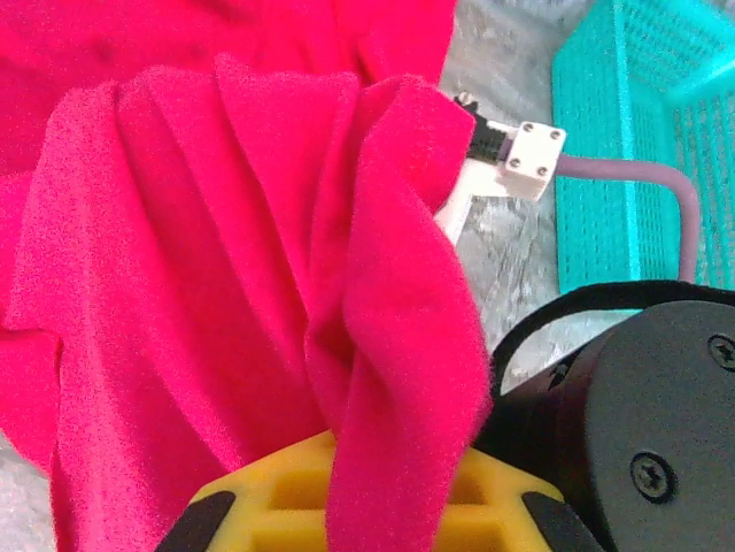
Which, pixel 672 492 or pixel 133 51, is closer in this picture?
pixel 672 492

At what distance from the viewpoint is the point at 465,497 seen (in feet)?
0.231

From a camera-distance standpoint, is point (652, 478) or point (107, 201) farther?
point (107, 201)

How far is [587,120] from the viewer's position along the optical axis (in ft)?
1.386

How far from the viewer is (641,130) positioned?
0.556 m

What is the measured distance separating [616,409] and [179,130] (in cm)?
12.2

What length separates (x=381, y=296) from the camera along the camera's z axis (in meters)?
0.080

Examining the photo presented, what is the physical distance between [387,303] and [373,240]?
14mm

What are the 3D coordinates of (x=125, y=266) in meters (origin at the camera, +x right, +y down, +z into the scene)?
(-0.070, -0.003, 0.126)

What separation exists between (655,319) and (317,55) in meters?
0.347

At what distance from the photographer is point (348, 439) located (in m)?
0.071

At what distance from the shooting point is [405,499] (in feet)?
0.199

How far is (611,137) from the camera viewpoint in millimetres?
383

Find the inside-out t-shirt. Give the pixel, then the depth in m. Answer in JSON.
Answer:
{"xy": [229, 288], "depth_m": 0.127}

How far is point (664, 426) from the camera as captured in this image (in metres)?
0.066

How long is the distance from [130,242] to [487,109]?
1.321ft

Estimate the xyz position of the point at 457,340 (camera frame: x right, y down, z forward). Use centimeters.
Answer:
(1.4, 1.1, 7.5)
